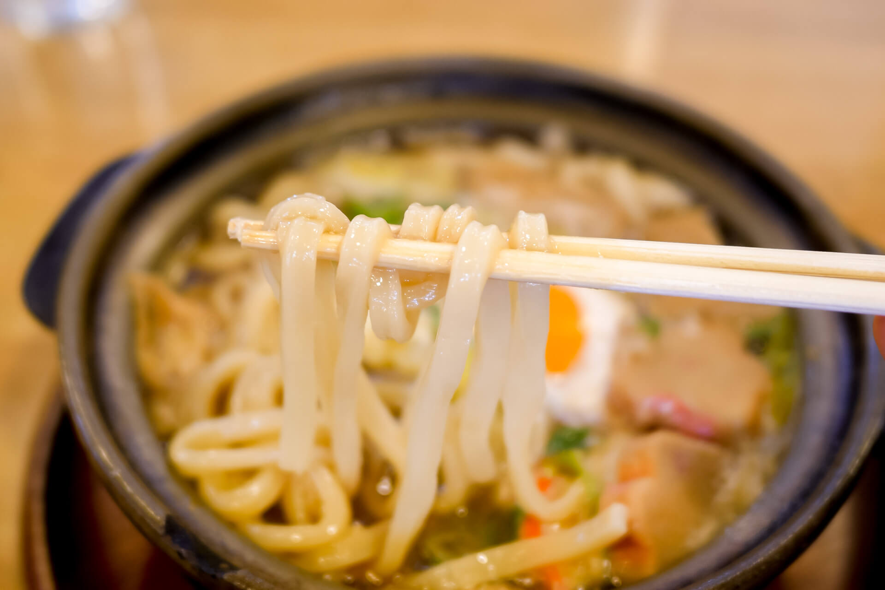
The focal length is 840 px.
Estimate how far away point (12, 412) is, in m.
0.27
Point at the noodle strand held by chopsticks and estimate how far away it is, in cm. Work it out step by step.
Position in the image: (440, 388)
Endpoints: (387, 574), (482, 227)
Apparent span = √((482 − 387)² + (574 − 227)²) = 360 px
Actual span ≈ 7.9 cm
Depth = focal length × actual span ÷ apparent span = 840 × 7.9 ÷ 360 = 18.4 cm
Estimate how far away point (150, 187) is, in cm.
25.1
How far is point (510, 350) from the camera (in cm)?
19.0
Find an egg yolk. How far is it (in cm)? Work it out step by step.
Position in the image: (563, 332)
Endpoints: (561, 371), (564, 289)
Apparent span = √((564 − 561)² + (371 − 289)²) = 82 px
Actual span ≈ 2.5 cm
Depth = focal length × actual span ÷ apparent span = 840 × 2.5 ÷ 82 = 25.6 cm
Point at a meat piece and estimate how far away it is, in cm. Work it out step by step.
Position in the image: (692, 383)
Endpoints: (612, 385), (770, 381)
Apparent span = √((770 − 612)² + (385 − 381)²) = 158 px
Actual span ≈ 4.5 cm
Depth = focal length × actual span ÷ apparent span = 840 × 4.5 ÷ 158 = 23.9 cm
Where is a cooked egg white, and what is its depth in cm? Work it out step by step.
Position in the image: (581, 352)
Endpoints: (575, 425), (588, 290)
Apparent span = √((588 − 575)² + (425 − 290)²) = 136 px
Actual span ≈ 4.1 cm
Depth = focal length × actual span ÷ apparent span = 840 × 4.1 ÷ 136 = 25.3 cm
